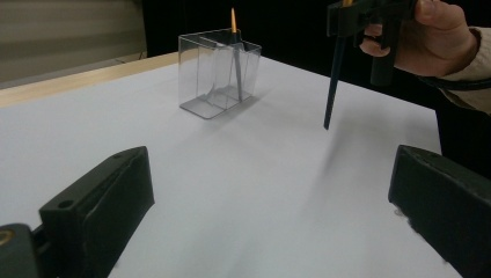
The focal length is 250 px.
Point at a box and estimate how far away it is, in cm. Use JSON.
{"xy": [220, 72], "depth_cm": 32.6}
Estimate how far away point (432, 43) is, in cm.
27.4
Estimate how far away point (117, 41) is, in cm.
156.9
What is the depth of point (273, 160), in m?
0.300
